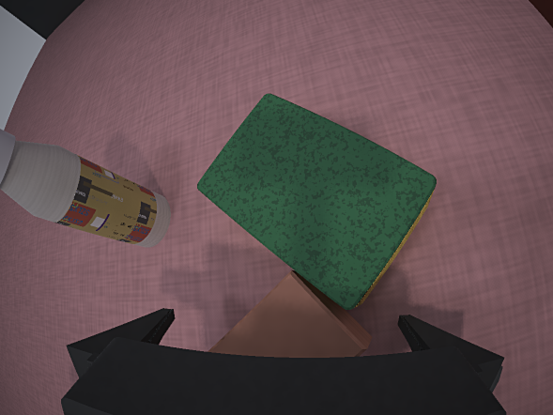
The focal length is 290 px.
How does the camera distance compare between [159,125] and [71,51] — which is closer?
[159,125]

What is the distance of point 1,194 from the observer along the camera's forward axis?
0.431 meters

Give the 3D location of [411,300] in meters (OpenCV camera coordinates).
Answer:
(0.068, 0.047, 0.132)

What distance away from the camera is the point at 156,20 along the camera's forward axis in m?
0.325

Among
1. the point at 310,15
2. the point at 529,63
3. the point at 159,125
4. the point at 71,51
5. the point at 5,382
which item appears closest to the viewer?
the point at 529,63

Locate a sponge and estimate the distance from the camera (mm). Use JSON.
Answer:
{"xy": [318, 196], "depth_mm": 127}

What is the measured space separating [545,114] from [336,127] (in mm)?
142

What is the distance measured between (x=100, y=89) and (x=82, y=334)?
0.301 m

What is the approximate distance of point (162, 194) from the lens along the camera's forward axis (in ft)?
0.706

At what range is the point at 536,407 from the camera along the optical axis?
84 millimetres

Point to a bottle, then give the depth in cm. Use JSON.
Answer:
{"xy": [74, 191], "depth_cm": 13.2}

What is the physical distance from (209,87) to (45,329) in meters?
0.322

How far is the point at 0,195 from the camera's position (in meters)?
0.433

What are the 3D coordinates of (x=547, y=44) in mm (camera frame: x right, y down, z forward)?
(203, -122, 127)

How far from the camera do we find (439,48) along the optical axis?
0.161 m

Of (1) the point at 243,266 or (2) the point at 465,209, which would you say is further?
(1) the point at 243,266

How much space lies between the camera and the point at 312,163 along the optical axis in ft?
0.436

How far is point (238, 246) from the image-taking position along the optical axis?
177 mm

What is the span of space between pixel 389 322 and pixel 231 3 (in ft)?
1.080

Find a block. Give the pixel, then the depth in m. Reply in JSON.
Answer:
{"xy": [296, 326], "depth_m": 0.118}
